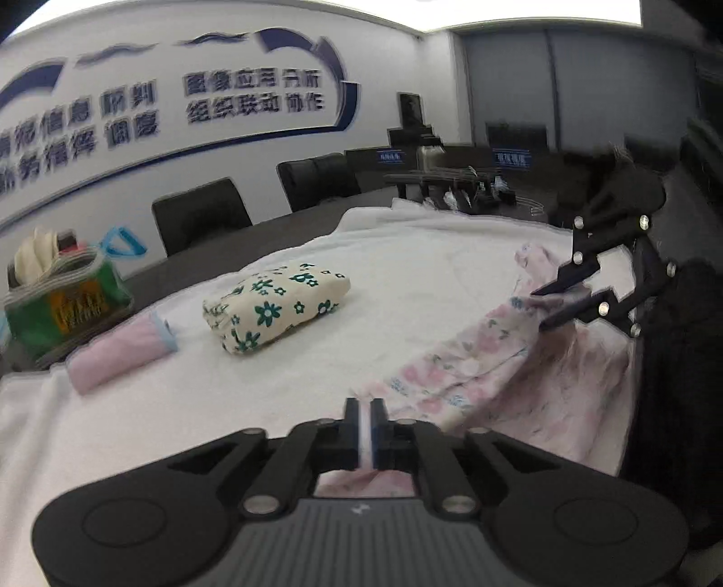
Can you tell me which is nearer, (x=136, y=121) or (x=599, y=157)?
(x=599, y=157)

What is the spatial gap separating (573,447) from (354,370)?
0.689 feet

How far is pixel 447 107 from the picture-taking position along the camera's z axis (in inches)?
136.30

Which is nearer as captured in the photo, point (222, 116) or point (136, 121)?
point (136, 121)

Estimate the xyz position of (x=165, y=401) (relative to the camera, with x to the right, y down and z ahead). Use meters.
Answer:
(-0.210, 0.079, 0.309)

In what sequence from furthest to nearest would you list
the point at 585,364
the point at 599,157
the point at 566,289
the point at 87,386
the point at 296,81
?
the point at 296,81, the point at 599,157, the point at 87,386, the point at 585,364, the point at 566,289

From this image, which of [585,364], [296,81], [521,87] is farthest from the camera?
[521,87]

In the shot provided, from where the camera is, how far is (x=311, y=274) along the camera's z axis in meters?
0.43

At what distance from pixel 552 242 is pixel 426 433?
0.65 meters

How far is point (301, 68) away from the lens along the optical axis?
241.7 centimetres

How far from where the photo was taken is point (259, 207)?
267.5 cm

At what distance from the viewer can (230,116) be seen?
218.7 centimetres

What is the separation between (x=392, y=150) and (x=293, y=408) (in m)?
2.93

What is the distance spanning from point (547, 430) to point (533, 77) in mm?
4273

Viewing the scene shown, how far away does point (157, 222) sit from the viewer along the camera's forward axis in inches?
53.39

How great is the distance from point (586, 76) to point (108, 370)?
4406mm

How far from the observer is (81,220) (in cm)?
163.6

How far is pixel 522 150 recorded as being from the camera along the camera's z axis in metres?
1.91

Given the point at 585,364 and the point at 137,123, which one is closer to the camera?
the point at 585,364

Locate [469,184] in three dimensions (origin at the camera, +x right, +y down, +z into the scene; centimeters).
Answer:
(31.3, -41.9, 90.0)

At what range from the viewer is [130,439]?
0.26 meters

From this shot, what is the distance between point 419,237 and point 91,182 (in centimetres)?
233.8

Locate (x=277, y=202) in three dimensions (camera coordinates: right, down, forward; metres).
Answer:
(-0.758, -1.097, 2.784)
